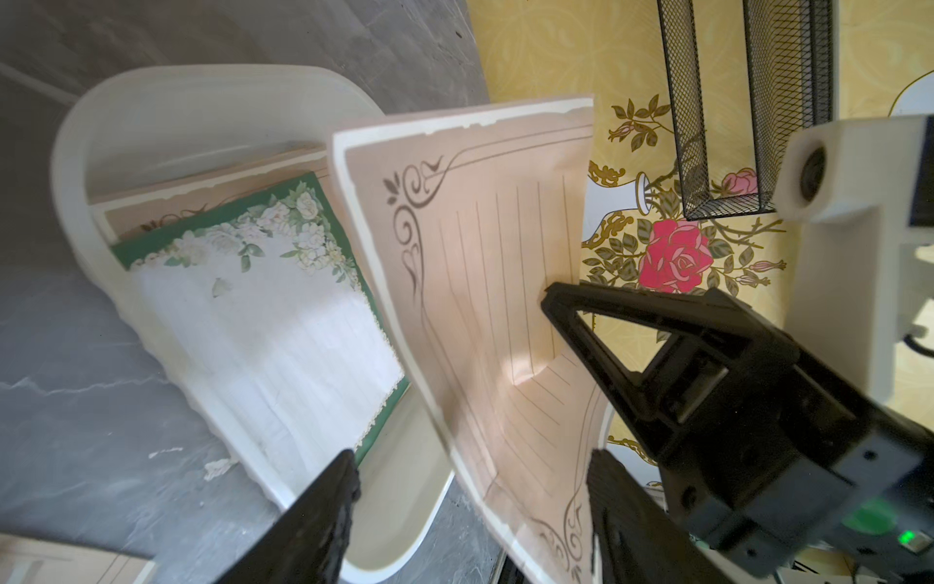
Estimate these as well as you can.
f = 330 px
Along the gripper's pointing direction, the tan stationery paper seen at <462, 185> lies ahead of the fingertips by 1.9 inches.
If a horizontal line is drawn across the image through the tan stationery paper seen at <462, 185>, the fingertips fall below it.
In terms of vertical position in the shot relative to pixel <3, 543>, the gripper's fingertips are further up.
